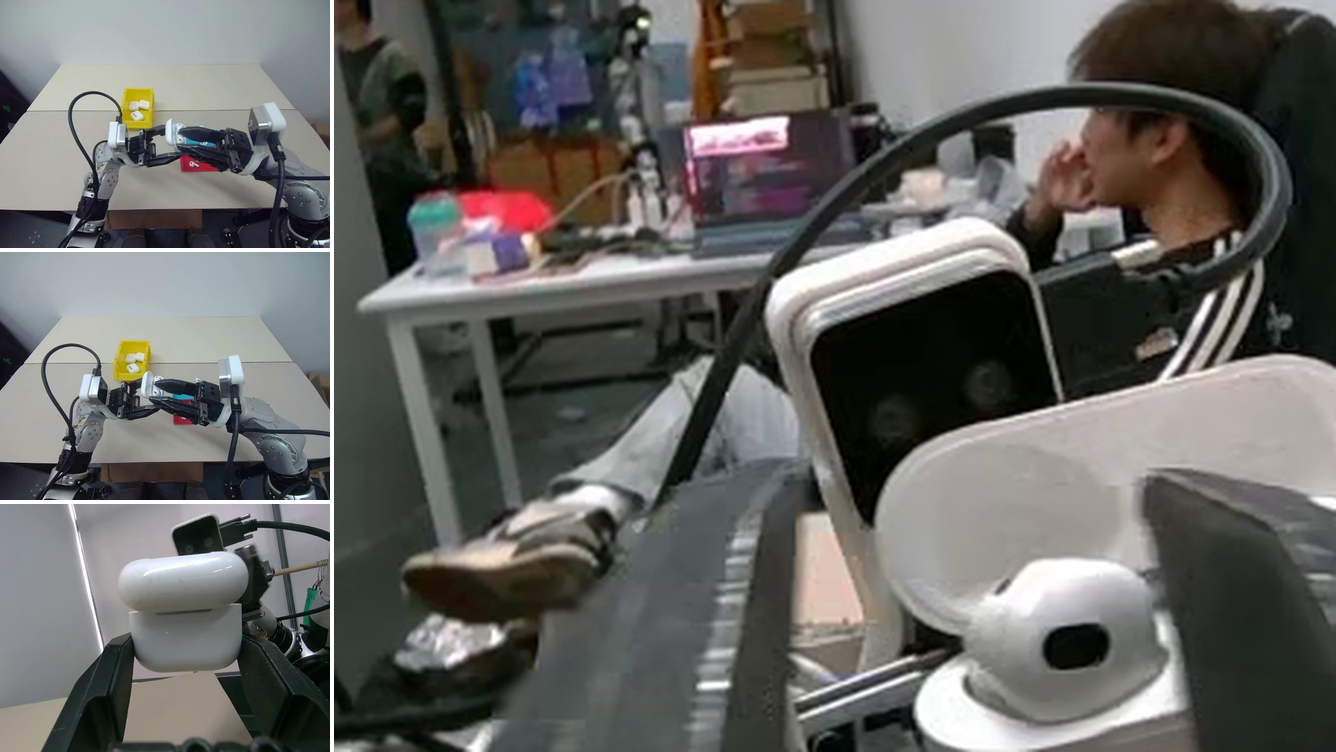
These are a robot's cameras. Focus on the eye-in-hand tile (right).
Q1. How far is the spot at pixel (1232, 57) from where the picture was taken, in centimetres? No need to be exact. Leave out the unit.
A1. 122

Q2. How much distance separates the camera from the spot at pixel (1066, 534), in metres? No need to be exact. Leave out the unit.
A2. 0.15

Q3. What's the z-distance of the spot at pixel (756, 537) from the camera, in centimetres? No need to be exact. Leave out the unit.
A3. 8

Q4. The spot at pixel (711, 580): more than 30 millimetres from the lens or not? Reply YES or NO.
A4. YES

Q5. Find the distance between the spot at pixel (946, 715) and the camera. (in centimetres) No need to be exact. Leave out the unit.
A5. 14

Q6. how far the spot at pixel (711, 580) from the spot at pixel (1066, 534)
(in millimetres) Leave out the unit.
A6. 89

